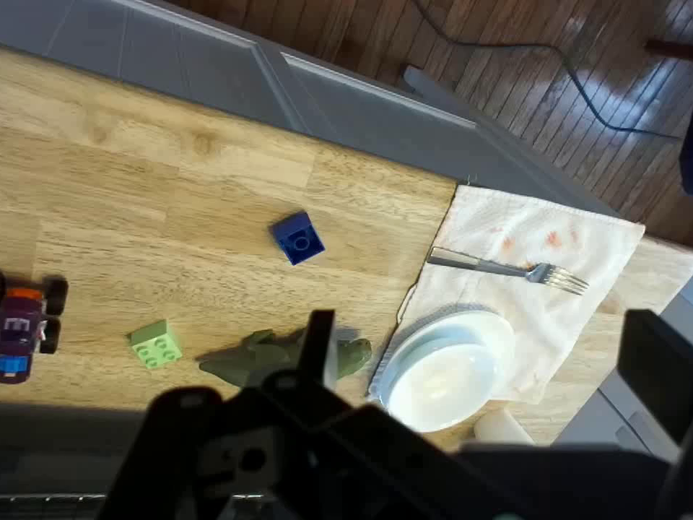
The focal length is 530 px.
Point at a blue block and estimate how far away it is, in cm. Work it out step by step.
Position in the image: (298, 237)
Endpoints: (285, 216), (307, 259)
Size in the image = sqrt((307 - 285)**2 + (259 - 216)**2) = 48 px
Real size ~ 4.2 cm
Distance from the camera = focal length * real size / size in the image = 530 * 4.2 / 48 = 46.4 cm
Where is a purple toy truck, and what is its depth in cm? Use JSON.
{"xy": [17, 328], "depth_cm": 39.1}
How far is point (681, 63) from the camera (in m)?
1.71
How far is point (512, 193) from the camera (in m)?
0.51
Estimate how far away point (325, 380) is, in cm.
12.9
